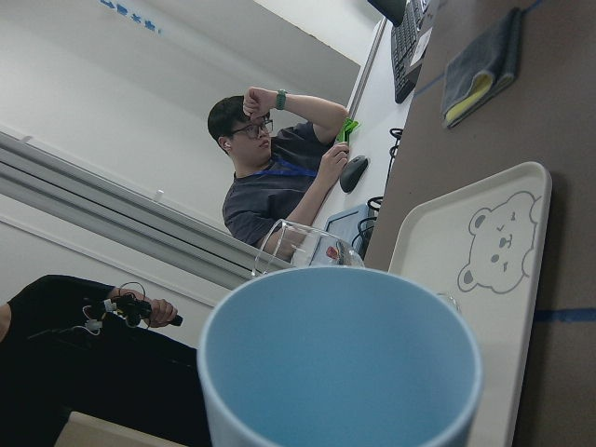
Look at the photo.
Q1. What's the distance to the spot at pixel 542,62 from the camera position? Answer in metres.
A1. 0.471 m

Q2. What's the distance to the spot at pixel 388,123 from the camera position? Answer in metres.
A2. 1.101 m

Q3. What's the distance to the spot at pixel 423,49 from the camera position? Answer in metres.
A3. 0.893 m

Q4. What's the distance to the spot at pixel 80,351 from the camera position? Answer in metres.
A4. 1.022 m

Q5. What's the distance to the spot at pixel 513,319 from the camera position? Answer in metres.
A5. 0.359 m

